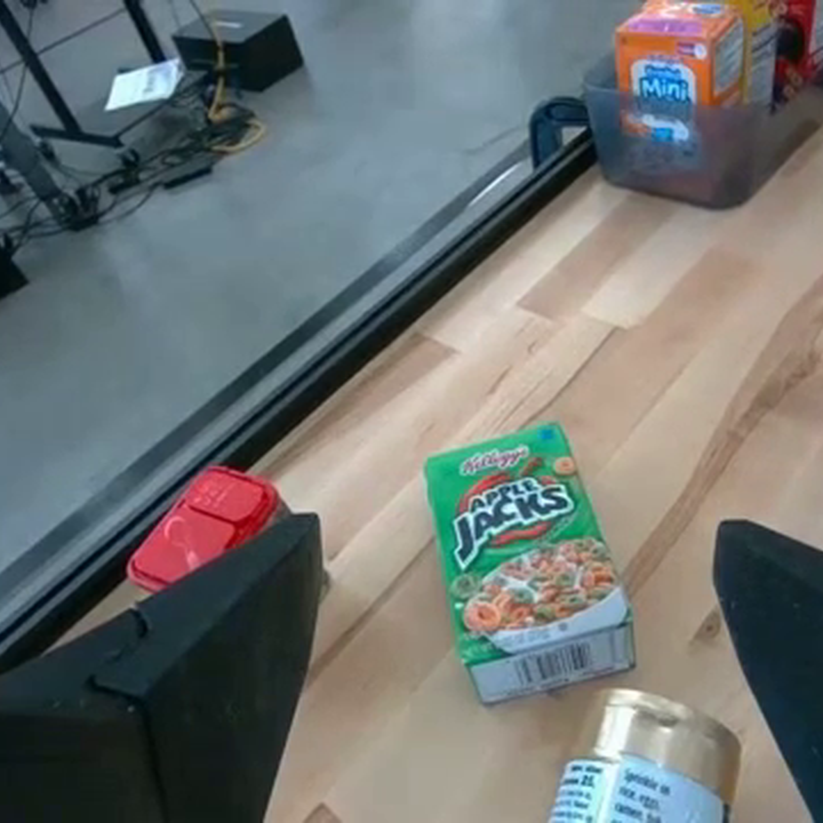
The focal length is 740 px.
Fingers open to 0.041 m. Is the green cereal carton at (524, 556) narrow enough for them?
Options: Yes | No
No
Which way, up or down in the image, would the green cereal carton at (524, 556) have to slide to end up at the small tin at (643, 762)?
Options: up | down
down
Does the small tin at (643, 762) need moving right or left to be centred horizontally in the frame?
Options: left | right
left
